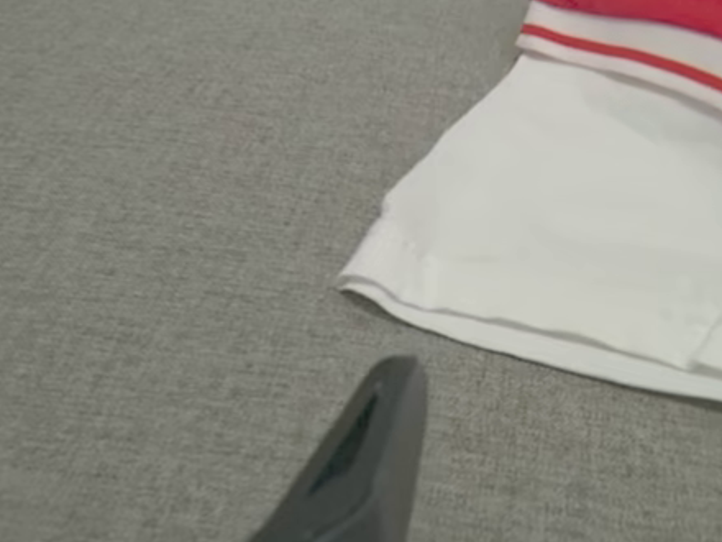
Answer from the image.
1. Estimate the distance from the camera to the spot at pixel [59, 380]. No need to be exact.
177 millimeters
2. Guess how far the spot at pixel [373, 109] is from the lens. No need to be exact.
238 millimeters
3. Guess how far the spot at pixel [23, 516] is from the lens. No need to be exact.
159 millimeters
